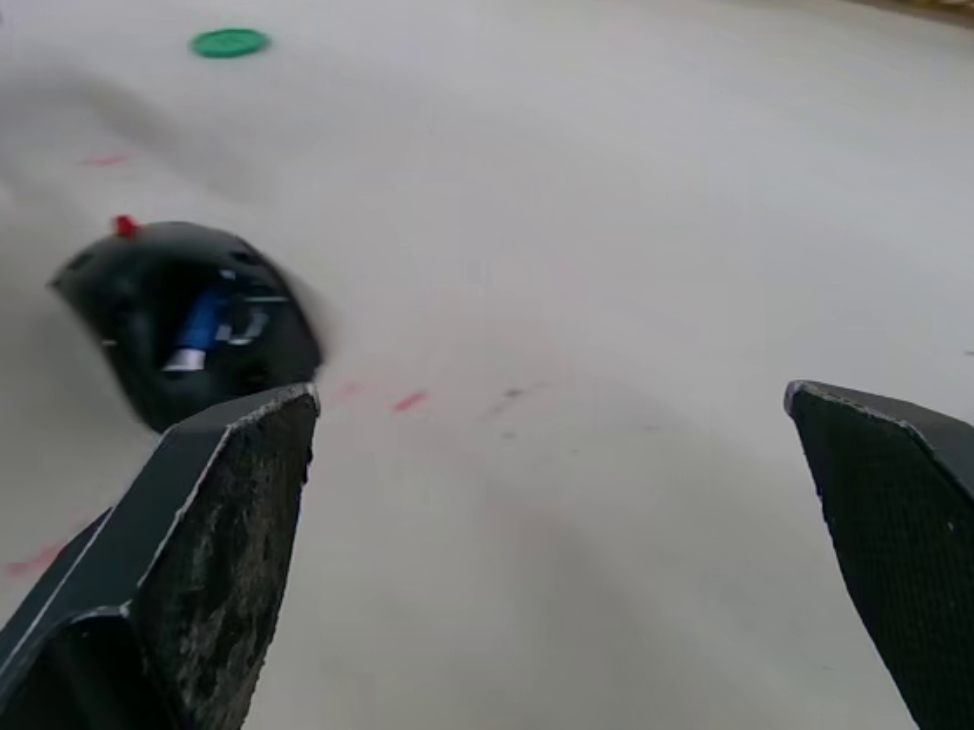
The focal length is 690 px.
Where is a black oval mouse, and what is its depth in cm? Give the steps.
Position in the image: (197, 323)
Edges: (114, 366), (269, 262)
Size in the image = sqrt((269 - 114)**2 + (366 - 262)**2) = 187 px
Physical size ~ 5.5 cm
Depth = focal length * physical size / size in the image = 690 * 5.5 / 187 = 20.3 cm
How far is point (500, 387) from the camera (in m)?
0.210
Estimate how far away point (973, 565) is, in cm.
6.3
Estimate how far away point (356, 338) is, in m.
0.229
